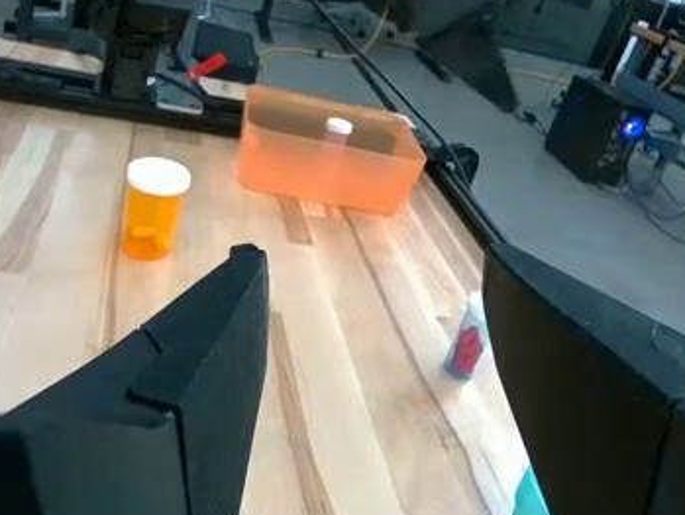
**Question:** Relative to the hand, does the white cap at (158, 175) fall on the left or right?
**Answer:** left

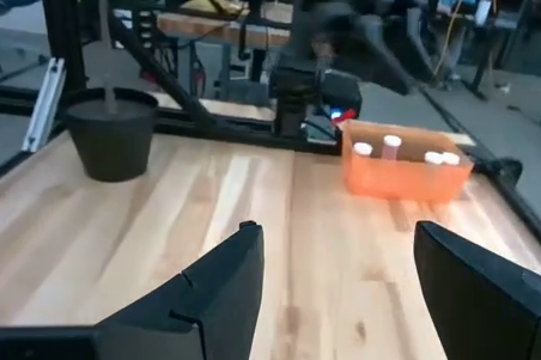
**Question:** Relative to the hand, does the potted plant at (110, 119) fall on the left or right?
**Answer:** left

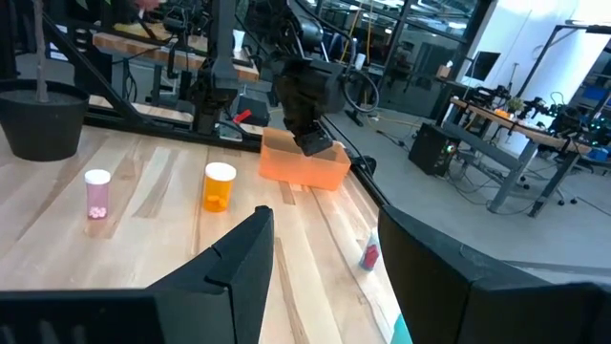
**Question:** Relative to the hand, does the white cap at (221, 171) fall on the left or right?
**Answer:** left

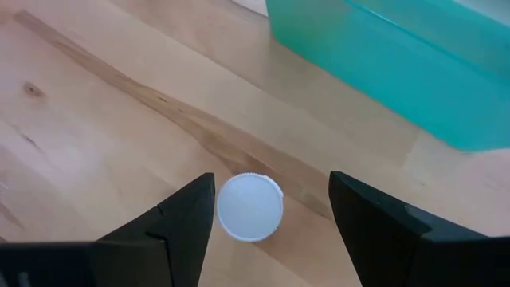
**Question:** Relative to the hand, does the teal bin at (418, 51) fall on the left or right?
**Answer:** right

